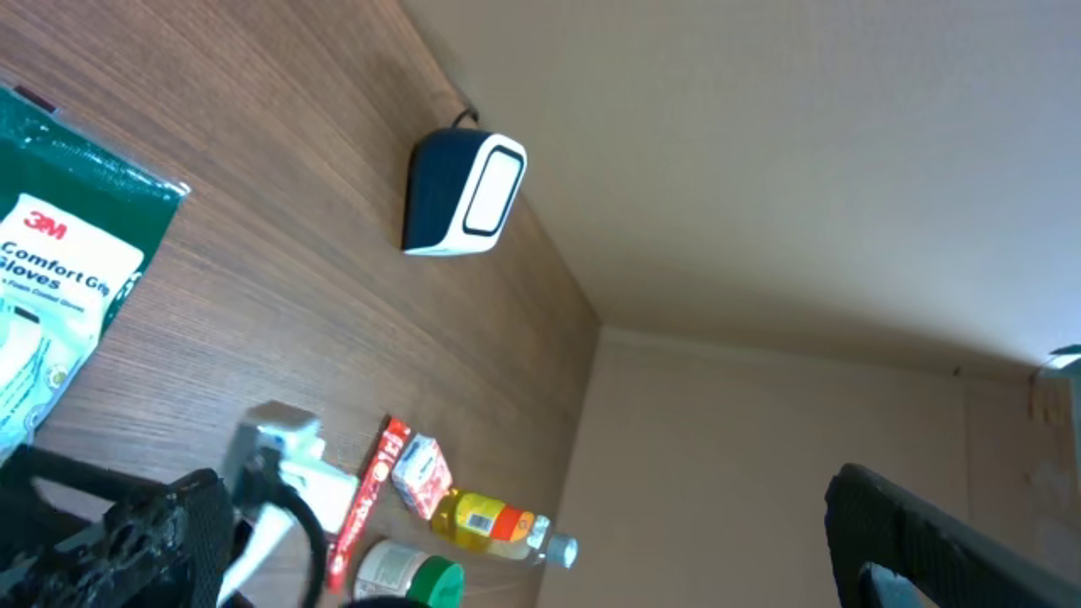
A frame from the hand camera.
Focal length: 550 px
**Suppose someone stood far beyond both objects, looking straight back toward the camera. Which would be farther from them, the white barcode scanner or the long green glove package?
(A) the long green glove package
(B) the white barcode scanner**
A

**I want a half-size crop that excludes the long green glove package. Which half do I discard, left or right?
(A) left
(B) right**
A

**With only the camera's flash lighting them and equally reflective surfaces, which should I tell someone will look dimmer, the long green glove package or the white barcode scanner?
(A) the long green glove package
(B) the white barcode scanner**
B

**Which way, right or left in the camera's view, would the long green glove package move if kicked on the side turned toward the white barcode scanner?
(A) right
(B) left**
B

